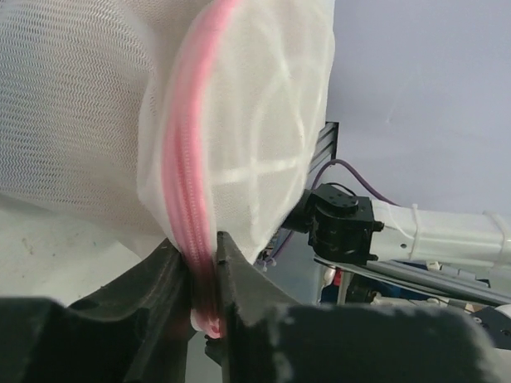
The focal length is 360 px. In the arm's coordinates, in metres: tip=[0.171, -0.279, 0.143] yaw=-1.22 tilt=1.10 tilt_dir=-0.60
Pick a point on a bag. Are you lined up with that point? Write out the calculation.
Bag: at (122, 107)
Where the gripper would land, going straight down: (21, 184)
Offset right in the image: about -0.018 m (as if seen from straight overhead; perspective puts the point's pixel right of the landing spot)
Offset up in the image: about 0.053 m
Image right, in the arm's axes = (cos(yaw), sin(yaw)) = (cos(-1.22), sin(-1.22)) = (0.344, -0.939)
Image up, in the arm's axes = (-sin(yaw), cos(yaw)) = (0.939, 0.344)
Move = offset right * image right + offset up * image up = -0.018 * (0.344, -0.939) + 0.053 * (0.939, 0.344) = (0.044, 0.035) m
Target = tip + move = (0.171, -0.279) + (0.044, 0.035) = (0.215, -0.244) m
Length of the move = sqrt(0.044^2 + 0.035^2) = 0.056 m
Lined up (within 0.02 m)? 0.056 >= 0.02, so no
